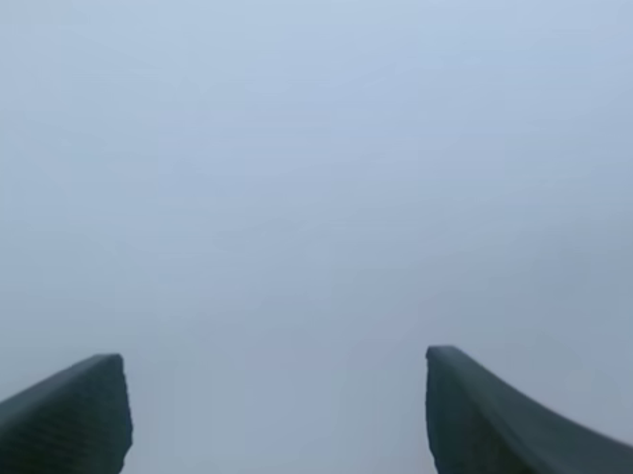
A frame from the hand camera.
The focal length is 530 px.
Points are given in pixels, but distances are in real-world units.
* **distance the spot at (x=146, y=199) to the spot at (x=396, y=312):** 164 mm
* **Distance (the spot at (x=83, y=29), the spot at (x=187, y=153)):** 86 mm
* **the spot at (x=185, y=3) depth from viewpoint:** 299 mm
